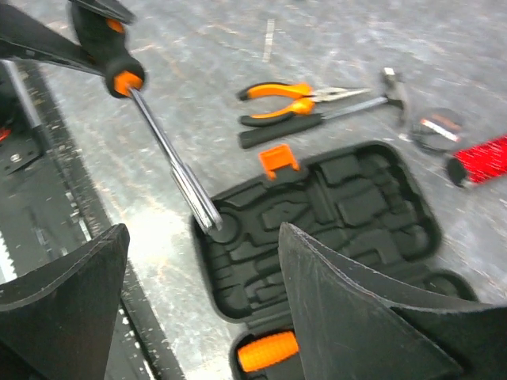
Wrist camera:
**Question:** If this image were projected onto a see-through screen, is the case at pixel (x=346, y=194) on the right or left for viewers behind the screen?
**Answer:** Left

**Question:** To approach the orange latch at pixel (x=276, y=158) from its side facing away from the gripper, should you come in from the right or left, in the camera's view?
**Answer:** Right

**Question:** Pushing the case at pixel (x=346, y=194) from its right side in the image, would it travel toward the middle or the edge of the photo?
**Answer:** The middle

